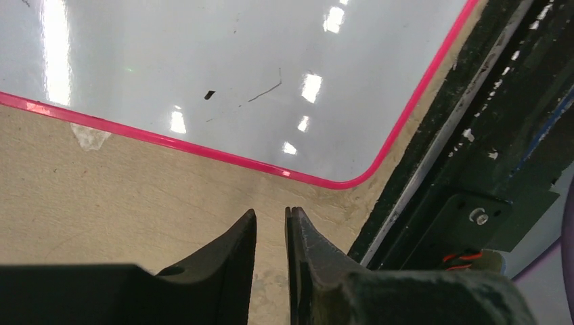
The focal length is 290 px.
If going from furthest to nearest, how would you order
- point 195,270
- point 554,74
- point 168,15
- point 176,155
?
point 554,74, point 176,155, point 168,15, point 195,270

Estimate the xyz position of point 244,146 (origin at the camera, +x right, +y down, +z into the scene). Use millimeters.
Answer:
(-27, -10, 162)

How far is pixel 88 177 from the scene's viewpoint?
0.502 ft

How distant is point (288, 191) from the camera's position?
0.187 metres

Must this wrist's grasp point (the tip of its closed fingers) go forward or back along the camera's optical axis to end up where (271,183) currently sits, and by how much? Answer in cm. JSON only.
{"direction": "forward", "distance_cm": 3.3}

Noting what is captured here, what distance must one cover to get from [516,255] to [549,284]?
79mm

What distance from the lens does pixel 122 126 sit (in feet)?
0.465

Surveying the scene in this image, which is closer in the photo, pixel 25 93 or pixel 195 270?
pixel 195 270

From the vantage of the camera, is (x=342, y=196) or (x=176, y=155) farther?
(x=342, y=196)

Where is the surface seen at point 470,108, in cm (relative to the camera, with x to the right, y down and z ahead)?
(12.0, -3.8, 19.3)

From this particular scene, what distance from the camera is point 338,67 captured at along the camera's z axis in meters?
0.151

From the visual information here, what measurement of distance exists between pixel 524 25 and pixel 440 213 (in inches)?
5.16

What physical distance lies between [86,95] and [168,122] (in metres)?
0.037

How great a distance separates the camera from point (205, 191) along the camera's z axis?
173 millimetres

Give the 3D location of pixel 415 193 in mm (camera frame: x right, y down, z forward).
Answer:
(96, 22, 223)

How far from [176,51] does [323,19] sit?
0.229 feet

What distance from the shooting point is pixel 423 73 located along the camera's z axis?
16.3 centimetres

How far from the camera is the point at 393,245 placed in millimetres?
234

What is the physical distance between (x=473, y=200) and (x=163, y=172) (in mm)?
218

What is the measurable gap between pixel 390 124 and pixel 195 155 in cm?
11.6

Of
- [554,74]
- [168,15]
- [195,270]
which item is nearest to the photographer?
[195,270]

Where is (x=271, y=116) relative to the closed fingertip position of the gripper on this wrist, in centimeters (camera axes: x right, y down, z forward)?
(-0.3, -5.1, 0.9)

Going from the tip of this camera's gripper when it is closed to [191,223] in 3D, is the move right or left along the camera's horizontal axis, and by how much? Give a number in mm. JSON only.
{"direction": "left", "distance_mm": 55}

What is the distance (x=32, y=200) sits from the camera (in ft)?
0.499

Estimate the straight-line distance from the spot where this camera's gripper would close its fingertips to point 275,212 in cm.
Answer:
4.6

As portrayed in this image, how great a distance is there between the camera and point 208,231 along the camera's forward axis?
18.9 cm

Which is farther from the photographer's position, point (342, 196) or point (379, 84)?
point (342, 196)
